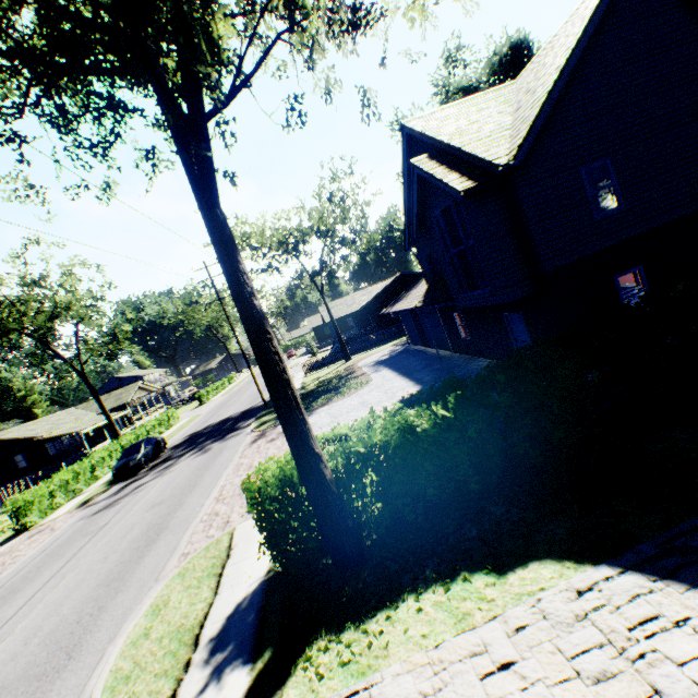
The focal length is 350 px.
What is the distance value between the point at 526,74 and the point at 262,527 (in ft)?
60.8

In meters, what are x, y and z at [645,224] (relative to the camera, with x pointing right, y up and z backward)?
(9.41, 3.97, -11.09)

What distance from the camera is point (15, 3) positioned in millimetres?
7867

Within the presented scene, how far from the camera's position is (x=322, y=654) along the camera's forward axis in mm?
5273

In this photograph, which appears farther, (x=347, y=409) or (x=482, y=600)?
(x=347, y=409)

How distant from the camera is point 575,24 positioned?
36.0 ft

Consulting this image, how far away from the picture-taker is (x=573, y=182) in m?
10.7

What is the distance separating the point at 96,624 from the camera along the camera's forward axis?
8250 millimetres

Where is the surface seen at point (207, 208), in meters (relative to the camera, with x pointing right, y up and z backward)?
(-2.63, 2.61, -6.49)

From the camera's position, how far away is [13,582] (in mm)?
12750

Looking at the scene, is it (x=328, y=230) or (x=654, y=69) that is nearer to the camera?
(x=654, y=69)

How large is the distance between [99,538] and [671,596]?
17.4 meters

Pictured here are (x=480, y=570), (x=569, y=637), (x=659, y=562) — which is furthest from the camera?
(x=480, y=570)

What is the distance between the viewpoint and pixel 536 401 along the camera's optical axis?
7.45 m

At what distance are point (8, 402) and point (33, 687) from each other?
84863 millimetres

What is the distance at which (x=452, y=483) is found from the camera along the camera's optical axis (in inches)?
280

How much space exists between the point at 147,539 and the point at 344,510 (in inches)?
357

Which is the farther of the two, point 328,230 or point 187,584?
point 328,230

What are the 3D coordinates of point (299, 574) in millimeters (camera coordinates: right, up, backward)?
(-969, -4399, -6816)

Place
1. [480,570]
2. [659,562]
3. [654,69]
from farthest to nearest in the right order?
[654,69]
[480,570]
[659,562]

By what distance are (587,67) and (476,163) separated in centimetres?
403

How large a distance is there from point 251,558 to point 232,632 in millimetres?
1996

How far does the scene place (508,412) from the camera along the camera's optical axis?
7.36 m
